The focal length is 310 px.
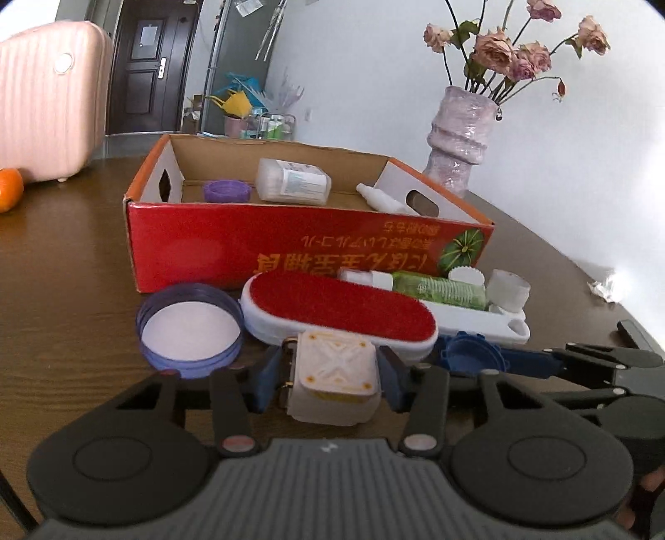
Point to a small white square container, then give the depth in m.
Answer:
(335, 380), 0.132 m

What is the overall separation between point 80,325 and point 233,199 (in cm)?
20.6

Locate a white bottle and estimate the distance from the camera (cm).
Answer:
[385,202], 40.3 cm

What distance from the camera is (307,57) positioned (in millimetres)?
1705

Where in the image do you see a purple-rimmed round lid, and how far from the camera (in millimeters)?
(189, 328), 170 millimeters

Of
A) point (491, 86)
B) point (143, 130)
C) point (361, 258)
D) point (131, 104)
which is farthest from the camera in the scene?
point (143, 130)

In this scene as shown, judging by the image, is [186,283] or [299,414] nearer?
[299,414]

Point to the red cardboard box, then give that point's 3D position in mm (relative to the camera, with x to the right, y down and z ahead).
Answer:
(291,245), at (-27, -22, 213)

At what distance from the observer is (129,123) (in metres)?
3.335

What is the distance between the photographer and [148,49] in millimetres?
2813

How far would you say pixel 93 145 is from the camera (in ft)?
1.077

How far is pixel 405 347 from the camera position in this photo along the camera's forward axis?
183 millimetres

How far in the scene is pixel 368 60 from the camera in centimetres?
117.9

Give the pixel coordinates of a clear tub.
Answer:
(291, 181)

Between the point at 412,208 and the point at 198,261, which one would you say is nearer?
the point at 198,261

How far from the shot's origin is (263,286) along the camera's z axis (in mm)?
192

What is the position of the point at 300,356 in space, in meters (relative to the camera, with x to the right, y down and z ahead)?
(-0.014, 0.037, 0.141)

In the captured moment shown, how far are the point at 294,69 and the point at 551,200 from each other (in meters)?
2.038

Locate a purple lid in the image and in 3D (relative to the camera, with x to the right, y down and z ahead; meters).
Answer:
(227, 191), at (-0.114, -0.094, 0.319)

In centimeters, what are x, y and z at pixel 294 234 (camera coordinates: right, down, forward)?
(-2.5, -2.8, 20.7)

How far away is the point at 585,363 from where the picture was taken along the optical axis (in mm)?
153

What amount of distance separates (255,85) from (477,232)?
247.3 centimetres

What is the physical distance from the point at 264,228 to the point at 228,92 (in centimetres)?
272.5
